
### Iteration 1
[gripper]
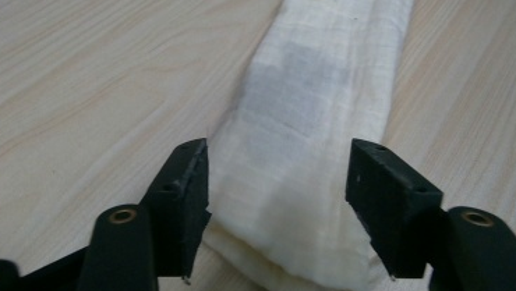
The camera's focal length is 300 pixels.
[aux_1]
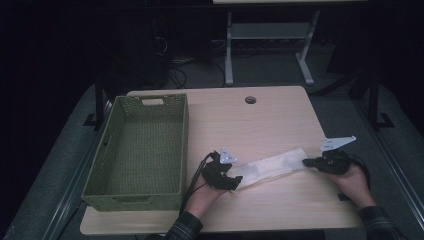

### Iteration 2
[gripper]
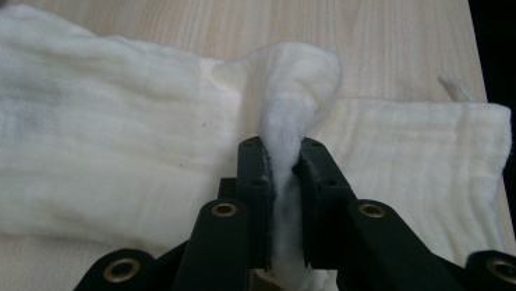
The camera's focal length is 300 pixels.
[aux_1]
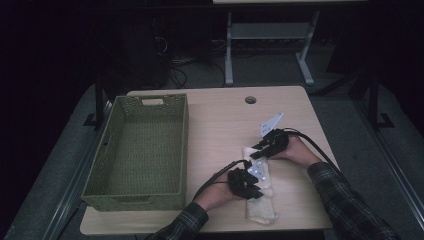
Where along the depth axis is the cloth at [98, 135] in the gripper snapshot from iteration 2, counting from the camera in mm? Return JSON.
{"result_mm": 93}
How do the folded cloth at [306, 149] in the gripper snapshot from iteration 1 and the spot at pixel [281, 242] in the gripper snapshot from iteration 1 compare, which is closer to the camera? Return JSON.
{"result": "spot at pixel [281, 242] in the gripper snapshot from iteration 1"}
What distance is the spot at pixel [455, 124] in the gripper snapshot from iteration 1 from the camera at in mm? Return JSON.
{"result_mm": 166}
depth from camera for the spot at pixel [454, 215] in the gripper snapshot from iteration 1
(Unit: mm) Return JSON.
{"result_mm": 65}
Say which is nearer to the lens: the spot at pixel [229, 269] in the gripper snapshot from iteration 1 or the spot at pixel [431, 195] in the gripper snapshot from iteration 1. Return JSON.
{"result": "spot at pixel [431, 195] in the gripper snapshot from iteration 1"}
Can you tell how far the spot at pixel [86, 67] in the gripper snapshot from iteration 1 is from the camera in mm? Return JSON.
{"result_mm": 163}
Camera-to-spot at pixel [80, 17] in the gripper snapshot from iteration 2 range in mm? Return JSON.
{"result_mm": 130}
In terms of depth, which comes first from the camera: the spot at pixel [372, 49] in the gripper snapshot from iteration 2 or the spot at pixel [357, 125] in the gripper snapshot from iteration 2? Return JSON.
{"result": "spot at pixel [357, 125] in the gripper snapshot from iteration 2"}
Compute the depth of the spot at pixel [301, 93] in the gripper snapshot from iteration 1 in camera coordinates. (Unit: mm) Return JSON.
{"result_mm": 166}
